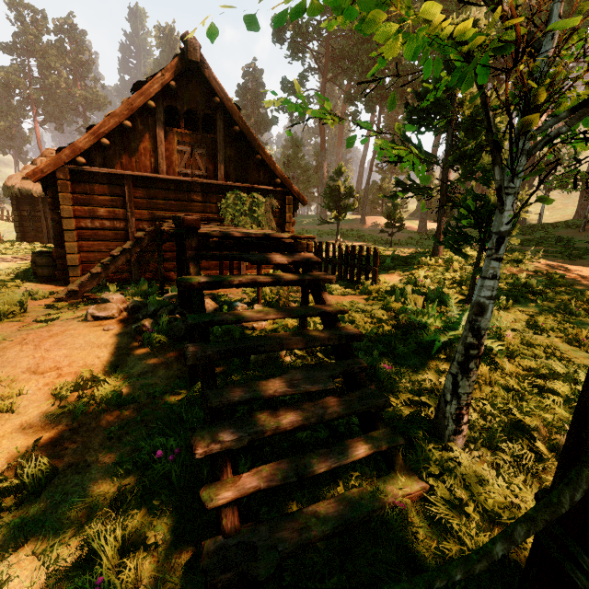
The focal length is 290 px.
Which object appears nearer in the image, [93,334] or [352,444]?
[352,444]

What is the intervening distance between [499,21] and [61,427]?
1323 inches

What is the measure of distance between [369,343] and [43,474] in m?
3.89

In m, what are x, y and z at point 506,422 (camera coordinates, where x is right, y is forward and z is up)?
(2.14, 2.97, -1.29)

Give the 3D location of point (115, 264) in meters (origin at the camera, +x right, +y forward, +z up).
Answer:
(-4.96, 8.16, 0.83)

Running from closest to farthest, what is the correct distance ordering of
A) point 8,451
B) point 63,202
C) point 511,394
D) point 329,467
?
point 329,467 → point 8,451 → point 511,394 → point 63,202

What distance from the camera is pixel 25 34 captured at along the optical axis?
173 feet

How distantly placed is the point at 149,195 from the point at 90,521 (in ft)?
33.2

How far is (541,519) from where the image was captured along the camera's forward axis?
3.59 ft

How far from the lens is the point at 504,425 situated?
296 cm

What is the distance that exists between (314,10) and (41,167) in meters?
10.4

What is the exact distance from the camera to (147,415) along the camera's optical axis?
328cm

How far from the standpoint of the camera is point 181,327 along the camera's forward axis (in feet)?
15.3

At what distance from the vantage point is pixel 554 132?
203cm

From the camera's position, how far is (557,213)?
1405 inches

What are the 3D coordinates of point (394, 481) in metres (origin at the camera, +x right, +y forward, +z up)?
(0.82, 2.41, -1.53)

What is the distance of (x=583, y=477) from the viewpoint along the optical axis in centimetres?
102

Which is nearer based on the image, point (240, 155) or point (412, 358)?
point (412, 358)

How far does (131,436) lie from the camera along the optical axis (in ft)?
9.86

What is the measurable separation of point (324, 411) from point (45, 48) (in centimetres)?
8337

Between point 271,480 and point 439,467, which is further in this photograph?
point 439,467

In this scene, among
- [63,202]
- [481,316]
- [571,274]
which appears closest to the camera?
[481,316]

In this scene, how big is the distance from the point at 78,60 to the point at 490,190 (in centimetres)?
8293
